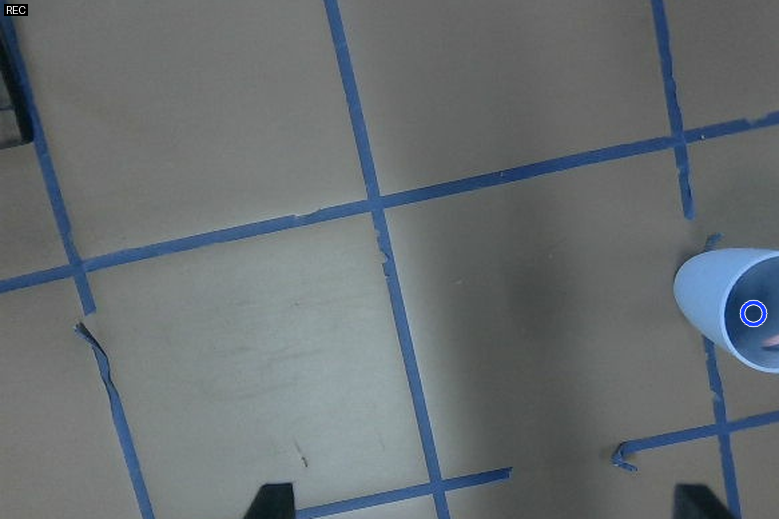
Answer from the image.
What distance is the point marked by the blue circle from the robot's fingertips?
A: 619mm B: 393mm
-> B: 393mm
